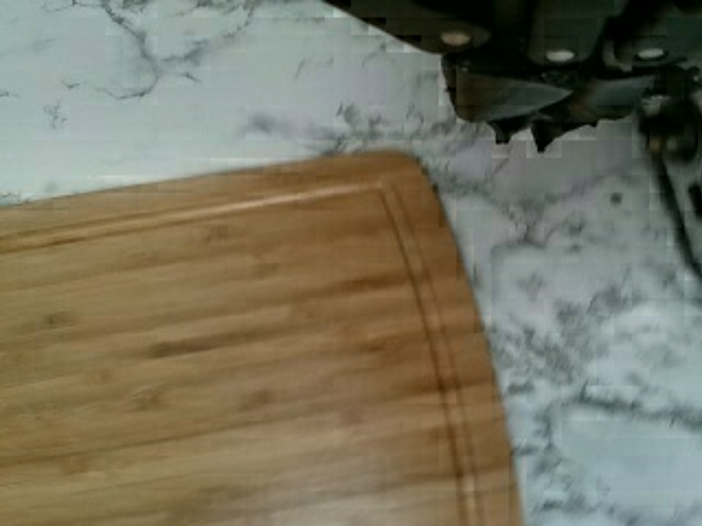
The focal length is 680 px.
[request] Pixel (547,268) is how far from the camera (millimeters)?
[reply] approximately 337 millimeters
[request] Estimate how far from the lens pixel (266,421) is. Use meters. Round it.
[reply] approximately 0.30 meters
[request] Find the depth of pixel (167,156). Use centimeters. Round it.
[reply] approximately 37 centimeters
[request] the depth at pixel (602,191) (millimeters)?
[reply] approximately 346 millimeters
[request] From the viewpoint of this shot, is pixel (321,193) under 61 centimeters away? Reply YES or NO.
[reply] YES
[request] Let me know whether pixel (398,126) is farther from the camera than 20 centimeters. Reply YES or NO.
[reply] YES
